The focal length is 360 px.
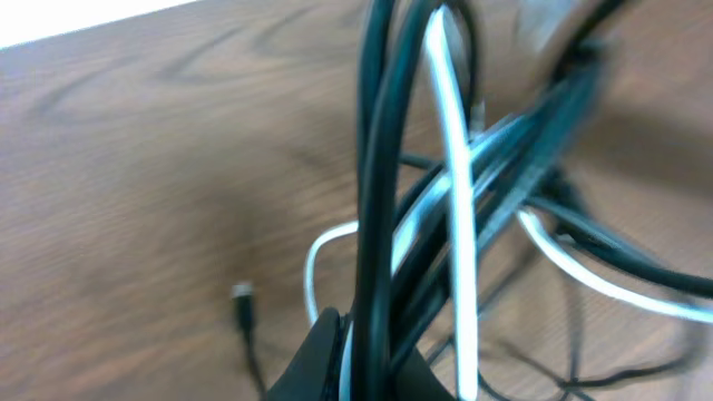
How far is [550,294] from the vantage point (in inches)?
11.24

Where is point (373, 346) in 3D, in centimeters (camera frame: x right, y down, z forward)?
(0.2, 2.5, 6.1)

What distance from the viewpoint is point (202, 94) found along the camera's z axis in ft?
1.13

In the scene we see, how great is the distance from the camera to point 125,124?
1.046 ft

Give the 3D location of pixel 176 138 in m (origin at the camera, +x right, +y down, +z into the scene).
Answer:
(-0.161, -0.055, 0.318)

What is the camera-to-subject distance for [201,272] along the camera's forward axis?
10.48 inches

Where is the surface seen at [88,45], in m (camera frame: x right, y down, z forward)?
(-0.270, -0.156, 0.357)

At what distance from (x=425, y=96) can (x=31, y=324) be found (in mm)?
367

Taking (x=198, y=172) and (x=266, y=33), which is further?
(x=266, y=33)

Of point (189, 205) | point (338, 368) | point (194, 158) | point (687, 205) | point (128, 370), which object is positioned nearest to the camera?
point (338, 368)

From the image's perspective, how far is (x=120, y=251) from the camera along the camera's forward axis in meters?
0.27

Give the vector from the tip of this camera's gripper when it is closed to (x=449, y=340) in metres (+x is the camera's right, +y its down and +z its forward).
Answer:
(0.066, 0.067, 0.166)

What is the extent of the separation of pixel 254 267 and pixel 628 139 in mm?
389

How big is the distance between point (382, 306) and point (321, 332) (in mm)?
20

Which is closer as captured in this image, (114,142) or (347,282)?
(347,282)

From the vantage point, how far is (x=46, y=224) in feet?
0.89

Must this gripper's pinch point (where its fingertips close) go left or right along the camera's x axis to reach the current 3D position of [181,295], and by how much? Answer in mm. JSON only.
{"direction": "left", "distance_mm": 126}

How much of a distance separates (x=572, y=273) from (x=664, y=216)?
0.400ft

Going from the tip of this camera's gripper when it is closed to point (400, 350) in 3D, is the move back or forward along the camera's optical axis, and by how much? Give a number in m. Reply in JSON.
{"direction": "back", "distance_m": 0.026}

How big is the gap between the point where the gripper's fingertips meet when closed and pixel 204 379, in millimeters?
190

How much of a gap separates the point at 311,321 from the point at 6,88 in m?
0.35

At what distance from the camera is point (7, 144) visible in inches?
11.75

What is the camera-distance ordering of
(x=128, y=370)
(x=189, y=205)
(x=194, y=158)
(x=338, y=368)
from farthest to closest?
(x=194, y=158) → (x=189, y=205) → (x=128, y=370) → (x=338, y=368)

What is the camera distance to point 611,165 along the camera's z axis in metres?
0.35

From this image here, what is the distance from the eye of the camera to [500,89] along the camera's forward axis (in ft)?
1.27

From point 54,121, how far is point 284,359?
28.7 centimetres

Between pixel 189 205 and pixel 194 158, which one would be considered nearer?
pixel 189 205
